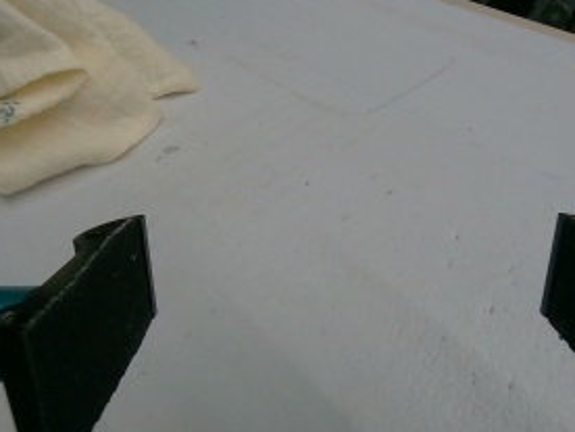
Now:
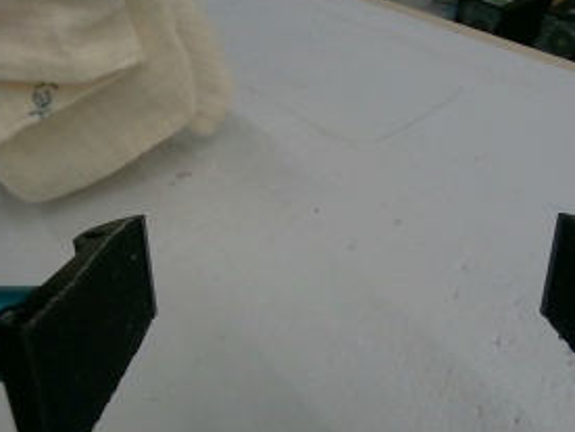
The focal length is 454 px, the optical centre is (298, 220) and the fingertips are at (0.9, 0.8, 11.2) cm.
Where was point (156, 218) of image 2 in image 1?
[144, 193]
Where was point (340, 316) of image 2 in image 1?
[333, 286]
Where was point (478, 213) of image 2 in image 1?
[470, 183]
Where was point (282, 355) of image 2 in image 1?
[274, 327]
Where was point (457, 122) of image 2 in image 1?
[449, 92]
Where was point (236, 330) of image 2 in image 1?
[227, 303]
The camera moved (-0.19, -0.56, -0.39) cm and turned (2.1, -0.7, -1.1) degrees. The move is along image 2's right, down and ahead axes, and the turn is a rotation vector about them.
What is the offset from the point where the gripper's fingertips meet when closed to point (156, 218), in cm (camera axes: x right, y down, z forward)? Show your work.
In image 1: (144, 193)
Lens distortion: small
With the camera's turn undone = (144, 193) rotated by (-2.1, 0.7, 1.1) degrees = (151, 207)
Parallax in y = 207 − 218 = -11 px
Pixels from centre = 207 − 220 = -13 px
Depth = (focal length × move down − pixels from centre × move ahead) / parallax = (454 × (-0.56) − (-13) × (-0.39)) / (-11) = (-254.24 − 5.07) / (-11) = -259.31 / (-11) = 23.6 cm
Right of the camera = (x − centre x) × depth / focal length = (156 − 298) × 23.6 / 454 = -7.4 cm
Down from the camera = (y − centre y) × depth / focal length = (218 − 220) × 23.6 / 454 = -0.1 cm
Offset = (right, down, depth) − fingertips = (-7.4, -0.1, 23.6) − (0.9, 0.8, 11.2) = (-8.3, -0.9, 12.4) cm
Would the fingertips close on that exact spot? no
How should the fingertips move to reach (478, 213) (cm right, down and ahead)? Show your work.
In image 1: (470, 183)
Lens distortion: small
With the camera's turn undone = (470, 183) rotated by (-2.1, 0.7, 1.1) degrees = (477, 203)
Parallax in y = 203 − 213 = -10 px
Pixels from centre = 203 − 220 = -17 px
Depth = (focal length × move down − pixels from centre × move ahead) / parallax = (454 × (-0.56) − (-17) × (-0.39)) / (-10) = (-254.24 − 6.63) / (-10) = -260.87 / (-10) = 26.1 cm
Right of the camera = (x − centre x) × depth / focal length = (478 − 298) × 26.1 / 454 = 10.3 cm
Down from the camera = (y − centre y) × depth / focal length = (213 − 220) × 26.1 / 454 = -0.4 cm
Offset = (right, down, depth) − fingertips = (10.3, -0.4, 26.1) − (0.9, 0.8, 11.2) = (9.4, -1.2, 14.9) cm
Would the fingertips close on that exact spot? no
